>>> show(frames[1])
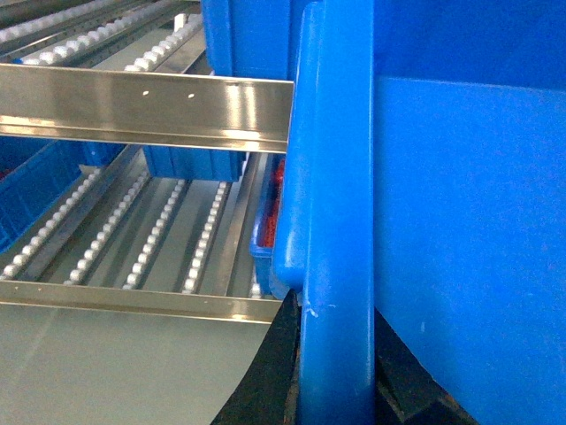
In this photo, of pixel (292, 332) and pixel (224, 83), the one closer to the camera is pixel (292, 332).
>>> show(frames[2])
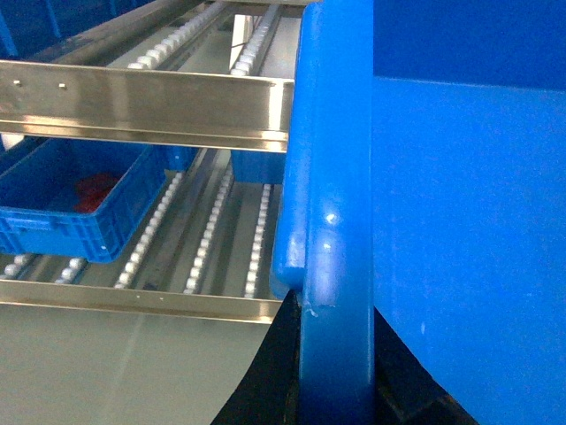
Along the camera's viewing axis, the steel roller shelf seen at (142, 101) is 0.482 m out.
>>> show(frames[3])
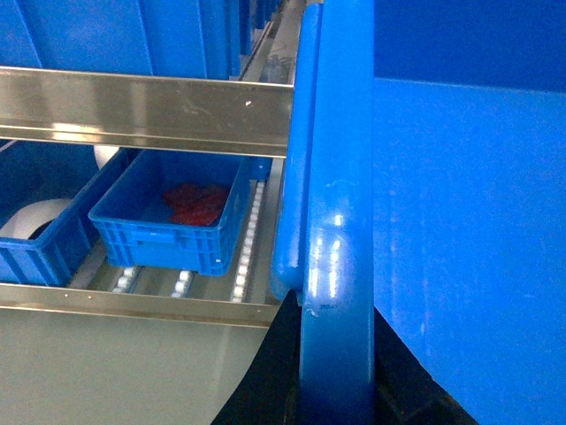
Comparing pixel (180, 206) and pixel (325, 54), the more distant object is pixel (180, 206).
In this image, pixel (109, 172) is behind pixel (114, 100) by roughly 0.468 m.
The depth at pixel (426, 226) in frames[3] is 0.250 m.
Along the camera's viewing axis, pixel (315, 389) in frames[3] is 0.069 m out.
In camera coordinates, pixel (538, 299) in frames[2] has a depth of 0.236 m.
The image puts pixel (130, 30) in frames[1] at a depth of 0.758 m.
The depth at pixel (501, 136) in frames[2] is 0.269 m.
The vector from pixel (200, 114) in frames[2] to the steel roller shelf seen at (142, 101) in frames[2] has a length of 0.079 m.
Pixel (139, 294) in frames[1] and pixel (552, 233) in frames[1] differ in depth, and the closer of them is pixel (552, 233) in frames[1].
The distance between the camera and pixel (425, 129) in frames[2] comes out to 0.270 m.
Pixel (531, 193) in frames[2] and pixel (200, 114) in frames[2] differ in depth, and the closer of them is pixel (531, 193) in frames[2].
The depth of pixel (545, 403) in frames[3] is 0.214 m.
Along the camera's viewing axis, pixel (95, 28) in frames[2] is 0.548 m out.
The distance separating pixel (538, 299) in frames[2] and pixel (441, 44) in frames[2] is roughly 0.189 m.
